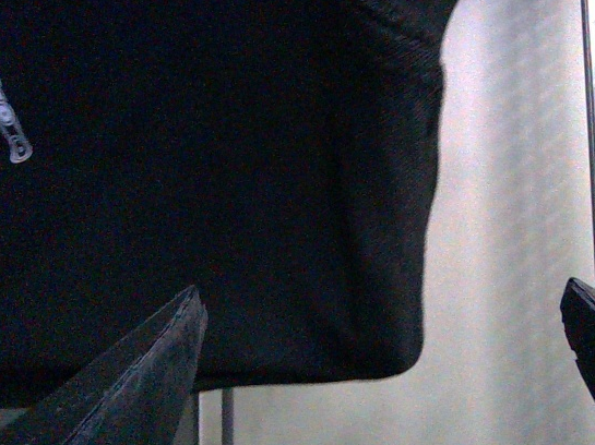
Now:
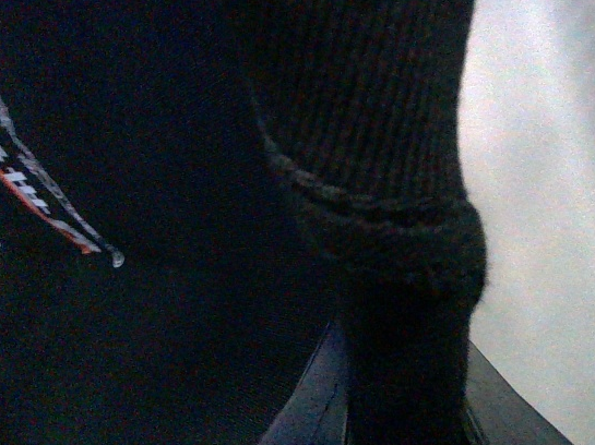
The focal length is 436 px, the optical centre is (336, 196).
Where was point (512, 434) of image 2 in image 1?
on the gripper
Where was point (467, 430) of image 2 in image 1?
on the gripper
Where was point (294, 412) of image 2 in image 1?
on the gripper
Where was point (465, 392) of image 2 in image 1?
on the gripper
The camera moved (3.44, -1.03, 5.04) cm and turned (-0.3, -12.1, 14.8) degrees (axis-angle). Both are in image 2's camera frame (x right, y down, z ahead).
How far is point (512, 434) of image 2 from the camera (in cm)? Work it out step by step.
Same point in image 1: it moves with the camera, so can't triangulate
Estimated depth ≈ 6.1 cm
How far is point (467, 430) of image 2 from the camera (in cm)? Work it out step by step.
Same point in image 1: it moves with the camera, so can't triangulate
Estimated depth ≈ 6.4 cm
